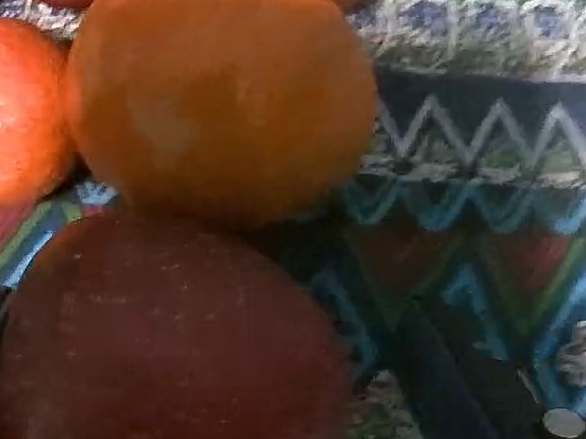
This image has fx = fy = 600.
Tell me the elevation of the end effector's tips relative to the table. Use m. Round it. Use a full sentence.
The tool tip's height over the table is 0.02m.
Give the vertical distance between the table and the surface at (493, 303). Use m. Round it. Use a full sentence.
The surface at (493, 303) is 0.00m above the table.
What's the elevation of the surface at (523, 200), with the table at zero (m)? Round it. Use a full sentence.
Relative to the table, the height of the surface at (523, 200) is 0.00m.
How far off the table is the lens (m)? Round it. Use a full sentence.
The camera is 0.15m above the table.
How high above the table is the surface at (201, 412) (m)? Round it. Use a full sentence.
The surface at (201, 412) is 0.07m above the table.
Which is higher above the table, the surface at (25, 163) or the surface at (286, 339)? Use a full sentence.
Of the surface at (25, 163) and the surface at (286, 339), the surface at (286, 339) is higher.
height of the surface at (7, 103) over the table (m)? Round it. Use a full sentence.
Measured up from the table, the surface at (7, 103) is at 0.04m.
